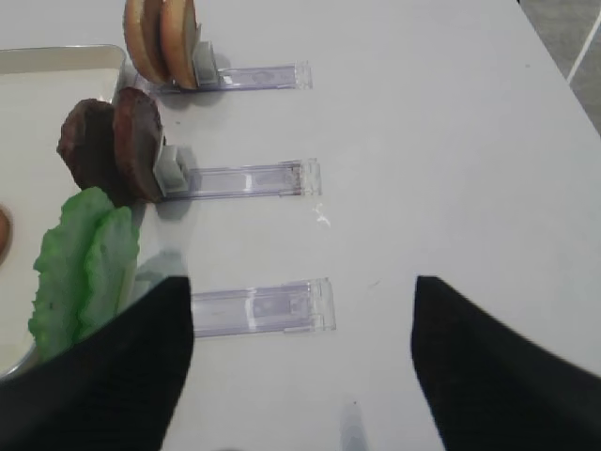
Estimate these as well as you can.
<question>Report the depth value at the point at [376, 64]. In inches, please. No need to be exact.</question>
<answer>From where the picture was taken, the point at [376, 64] is about 20 inches away.</answer>
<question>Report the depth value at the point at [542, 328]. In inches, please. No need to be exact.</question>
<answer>From where the picture was taken, the point at [542, 328] is about 13 inches away.</answer>
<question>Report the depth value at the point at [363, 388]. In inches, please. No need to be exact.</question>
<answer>From where the picture was taken, the point at [363, 388] is about 12 inches away.</answer>
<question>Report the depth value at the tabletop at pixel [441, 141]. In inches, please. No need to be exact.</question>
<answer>From where the picture was taken, the tabletop at pixel [441, 141] is about 18 inches away.</answer>
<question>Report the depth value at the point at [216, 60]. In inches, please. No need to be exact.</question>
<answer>From where the picture was taken, the point at [216, 60] is about 21 inches away.</answer>
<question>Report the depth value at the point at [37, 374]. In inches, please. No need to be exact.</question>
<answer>From where the picture was taken, the point at [37, 374] is about 3 inches away.</answer>
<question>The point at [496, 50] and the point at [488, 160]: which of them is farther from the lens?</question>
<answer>Seen from the camera, of the point at [496, 50] and the point at [488, 160] the further one is the point at [496, 50].</answer>
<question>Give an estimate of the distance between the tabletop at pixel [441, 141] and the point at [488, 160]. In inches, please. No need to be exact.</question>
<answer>Taking depth into account, the tabletop at pixel [441, 141] and the point at [488, 160] are 2 inches apart.</answer>
